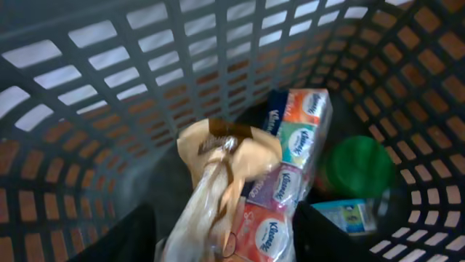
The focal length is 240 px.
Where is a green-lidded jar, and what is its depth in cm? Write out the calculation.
Location: (357, 167)
Endpoints: (351, 196), (363, 136)
Apparent size = √((363 − 351)² + (196 − 136)²) = 61 px
Real size ≈ 6.9 cm
Depth = focal length × real size / apparent size = 240 × 6.9 / 61 = 27.1 cm
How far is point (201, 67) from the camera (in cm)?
23.0
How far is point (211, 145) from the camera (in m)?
0.287
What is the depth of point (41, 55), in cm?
14.7
